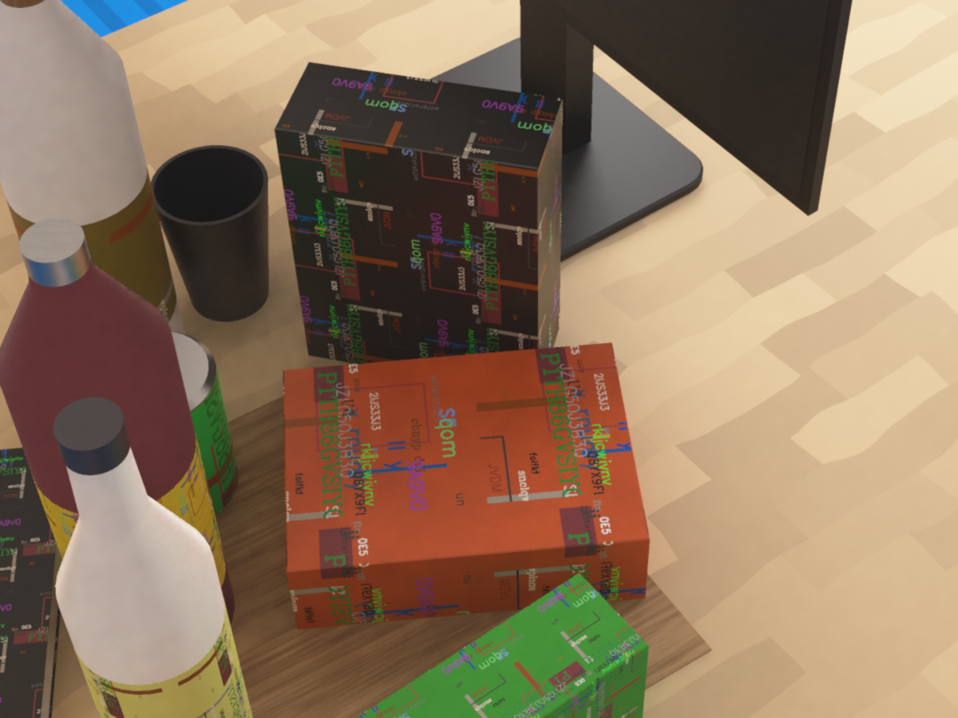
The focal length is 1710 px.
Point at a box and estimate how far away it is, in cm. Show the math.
Position in the image: (458, 485)
Edges: (285, 500), (635, 468)
Size in the image = sqrt((635 - 285)**2 + (500 - 468)**2) = 351 px
Real size ~ 20.8 cm
Distance from the camera = focal length * real size / size in the image = 1710 * 20.8 / 351 = 101.3 cm
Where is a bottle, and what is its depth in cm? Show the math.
Position in the image: (140, 585)
Edges: (55, 585), (209, 547)
Size in the image = sqrt((209 - 55)**2 + (585 - 547)**2) = 159 px
Real size ~ 7.3 cm
Distance from the camera = focal length * real size / size in the image = 1710 * 7.3 / 159 = 78.5 cm
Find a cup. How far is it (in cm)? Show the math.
Position in the image: (224, 246)
Edges: (201, 147), (241, 318)
Size in the image = sqrt((241 - 201)**2 + (318 - 147)**2) = 176 px
Real size ~ 12.1 cm
Distance from the camera = focal length * real size / size in the image = 1710 * 12.1 / 176 = 117.6 cm
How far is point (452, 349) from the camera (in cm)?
112.4
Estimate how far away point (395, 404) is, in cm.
105.5
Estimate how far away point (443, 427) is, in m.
1.042
